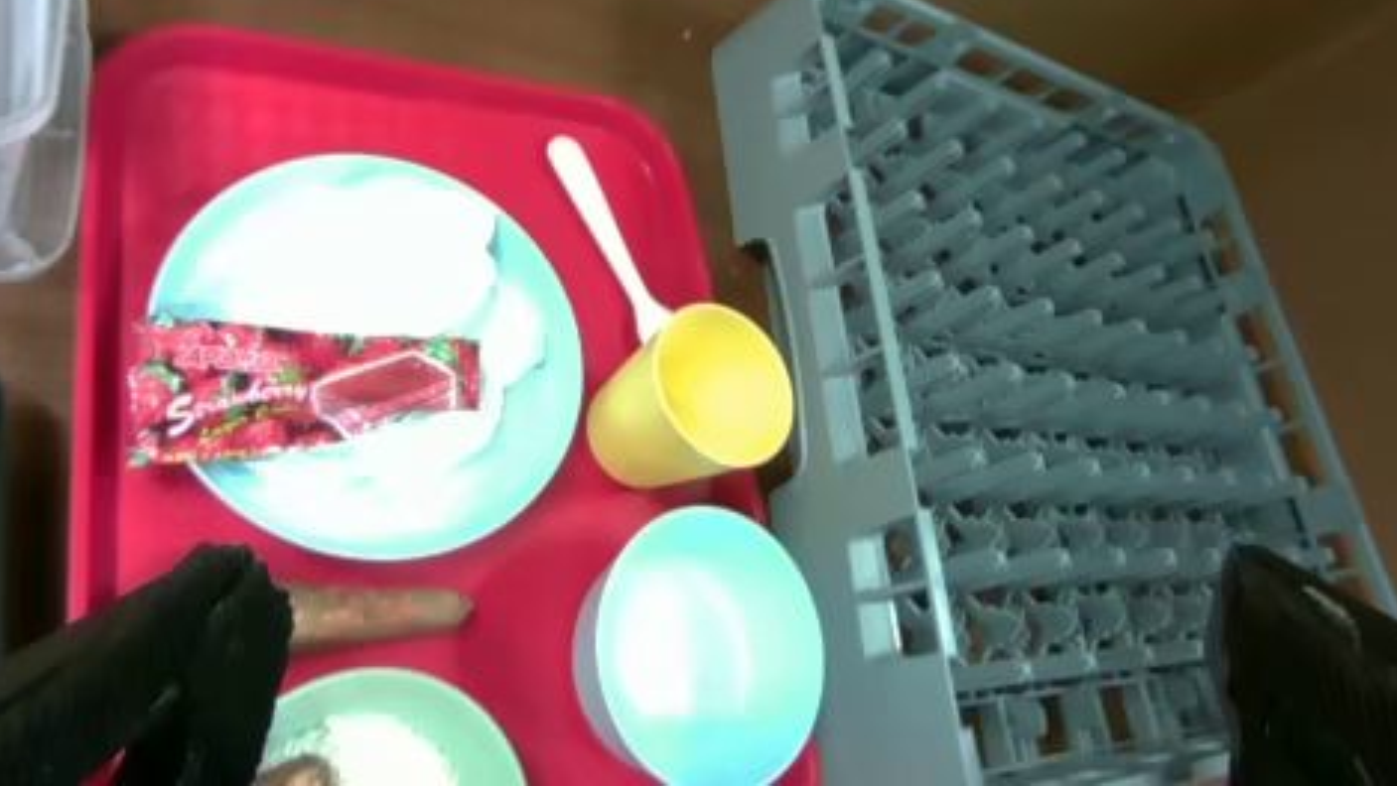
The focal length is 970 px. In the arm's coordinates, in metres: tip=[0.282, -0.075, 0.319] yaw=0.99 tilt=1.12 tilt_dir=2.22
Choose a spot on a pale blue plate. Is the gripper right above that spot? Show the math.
Pale blue plate: at (478, 492)
Going straight down, the gripper lands at: (187, 772)
Error right in the image ~ 0.085 m
Error up in the image ~ 0.114 m
Image right, in the arm's axes = (cos(yaw), sin(yaw)) = (cos(0.99), sin(0.99)) = (0.549, 0.836)
Image up, in the arm's axes = (-sin(yaw), cos(yaw)) = (-0.836, 0.549)
Move = error right * image right + error up * image up = 0.085 * (0.549, 0.836) + 0.114 * (-0.836, 0.549) = (-0.049, 0.134) m
Goal = tip + move = (0.282, -0.075) + (-0.049, 0.134) = (0.233, 0.059) m
Distance to move = sqrt((-0.049)**2 + 0.134**2) = 0.143 m
Lined up (within 0.02 m)? 0.143 >= 0.02, so no
